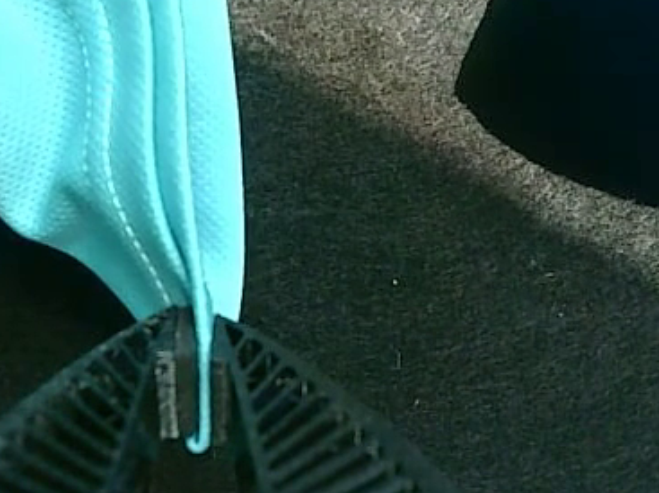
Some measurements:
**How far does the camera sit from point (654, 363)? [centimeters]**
22.8

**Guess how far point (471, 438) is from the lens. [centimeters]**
22.0

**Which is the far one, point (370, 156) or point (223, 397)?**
point (370, 156)

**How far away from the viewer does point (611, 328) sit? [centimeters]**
22.2

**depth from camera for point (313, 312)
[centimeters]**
20.2

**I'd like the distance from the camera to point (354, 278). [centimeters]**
20.2

